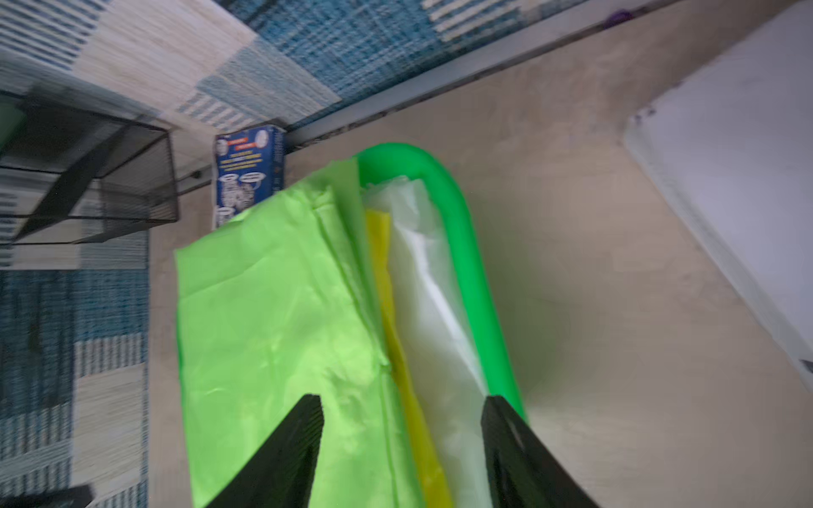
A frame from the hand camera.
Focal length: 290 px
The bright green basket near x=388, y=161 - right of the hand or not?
No
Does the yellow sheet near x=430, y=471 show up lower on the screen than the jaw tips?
Yes
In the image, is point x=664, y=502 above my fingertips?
No
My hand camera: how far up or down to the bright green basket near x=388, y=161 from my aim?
2 in up
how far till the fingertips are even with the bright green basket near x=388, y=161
Around 5 in
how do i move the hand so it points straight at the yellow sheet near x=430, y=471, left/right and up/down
1 in right / 4 in down
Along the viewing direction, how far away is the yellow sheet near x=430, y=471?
Around 6 in
